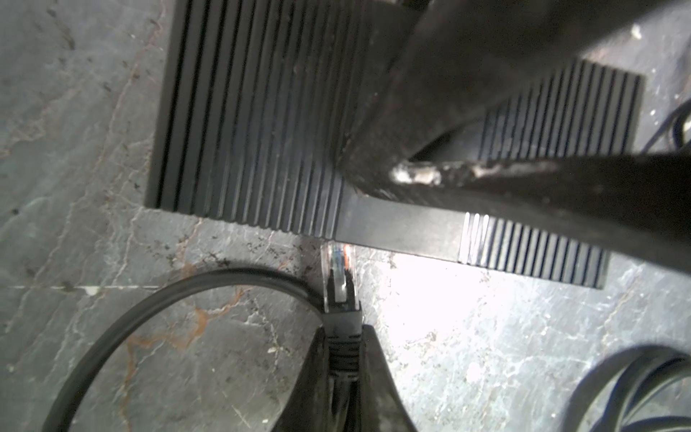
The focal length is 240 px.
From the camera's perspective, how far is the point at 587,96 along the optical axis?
8.4cm

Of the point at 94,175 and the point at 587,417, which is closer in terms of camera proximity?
the point at 94,175

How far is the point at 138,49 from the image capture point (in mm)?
86

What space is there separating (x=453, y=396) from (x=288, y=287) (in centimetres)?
8.4

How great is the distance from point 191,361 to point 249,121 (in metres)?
0.09

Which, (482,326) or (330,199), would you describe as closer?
(330,199)

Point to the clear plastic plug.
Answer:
(338, 273)

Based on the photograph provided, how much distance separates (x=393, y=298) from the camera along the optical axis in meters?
0.10

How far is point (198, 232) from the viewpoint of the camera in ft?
0.30

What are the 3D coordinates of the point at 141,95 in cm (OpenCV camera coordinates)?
(-7.3, -3.6, 8.7)

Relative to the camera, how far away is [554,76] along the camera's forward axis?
82 mm

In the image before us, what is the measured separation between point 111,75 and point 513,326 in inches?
7.20

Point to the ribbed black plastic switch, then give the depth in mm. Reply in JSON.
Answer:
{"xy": [254, 123], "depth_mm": 70}

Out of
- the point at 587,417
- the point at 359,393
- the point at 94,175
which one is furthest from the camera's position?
the point at 587,417

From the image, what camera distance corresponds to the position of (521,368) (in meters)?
0.11

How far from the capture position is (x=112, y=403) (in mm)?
90

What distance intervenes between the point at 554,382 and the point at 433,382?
0.188 feet

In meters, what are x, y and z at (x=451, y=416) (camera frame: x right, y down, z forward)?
(0.046, 0.086, 0.105)

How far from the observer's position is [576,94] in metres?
0.08
